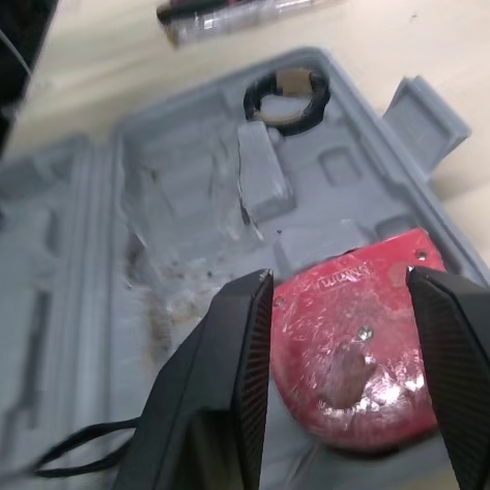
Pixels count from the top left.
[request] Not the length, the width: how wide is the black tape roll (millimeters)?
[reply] 46 millimetres
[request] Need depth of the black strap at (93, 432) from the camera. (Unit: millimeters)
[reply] 120 millimetres
